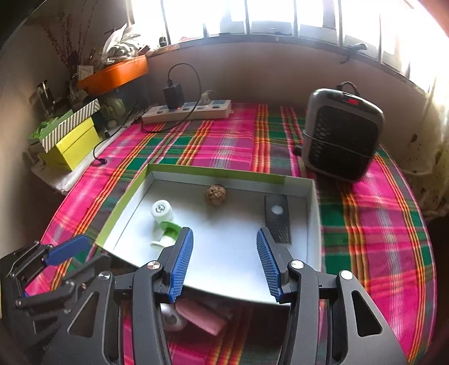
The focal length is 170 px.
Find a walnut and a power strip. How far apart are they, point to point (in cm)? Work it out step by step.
Walnut: pixel (215, 194), depth ~ 20.9 cm
Power strip: pixel (217, 109), depth ~ 39.4 cm
Gap across the image ~ 20.0 cm
Depth gap = 39.4 - 20.9 = 18.5 cm
Total distance = sqrt(gap across the image**2 + depth gap**2) = sqrt(20.0**2 + 18.5**2) = 27.2 cm
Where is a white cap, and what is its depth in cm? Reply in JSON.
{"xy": [161, 209], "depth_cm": 20.7}
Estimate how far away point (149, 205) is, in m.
0.237
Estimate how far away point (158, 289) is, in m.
0.064
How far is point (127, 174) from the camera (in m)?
0.295
